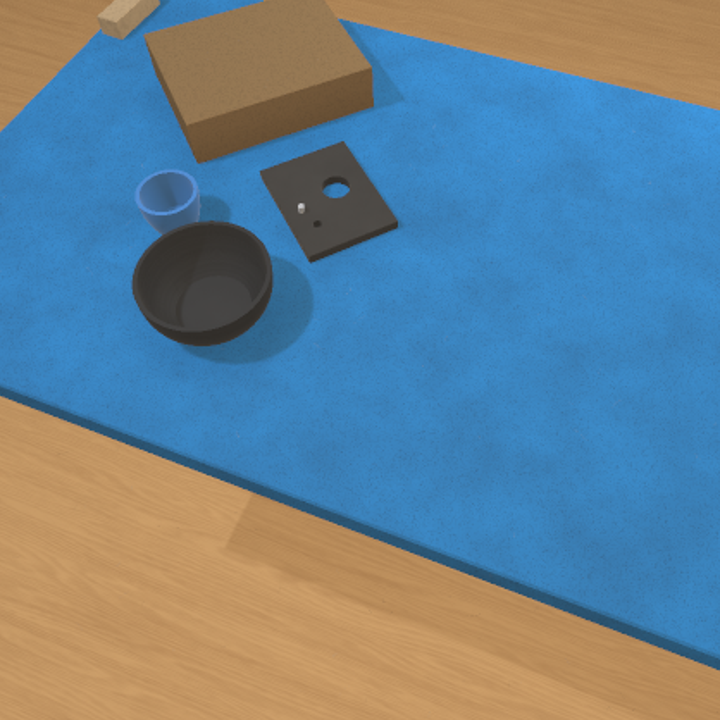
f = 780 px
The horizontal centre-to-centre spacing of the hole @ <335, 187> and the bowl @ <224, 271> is 6.7 in.
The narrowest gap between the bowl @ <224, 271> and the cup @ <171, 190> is 1.0 in.
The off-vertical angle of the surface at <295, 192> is 90 deg.
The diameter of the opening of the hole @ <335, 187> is 1.1 in.
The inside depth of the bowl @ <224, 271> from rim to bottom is 1.9 in.
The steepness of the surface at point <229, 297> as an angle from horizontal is 0 deg.
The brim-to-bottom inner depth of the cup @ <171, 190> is 1.5 in.
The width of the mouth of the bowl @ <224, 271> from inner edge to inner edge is 4.2 in.
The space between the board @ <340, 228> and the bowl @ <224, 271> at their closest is 1.7 in.
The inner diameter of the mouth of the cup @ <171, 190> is 1.9 in.
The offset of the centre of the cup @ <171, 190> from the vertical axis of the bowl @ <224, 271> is 4.4 in.
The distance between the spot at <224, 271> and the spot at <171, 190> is 4.1 in.
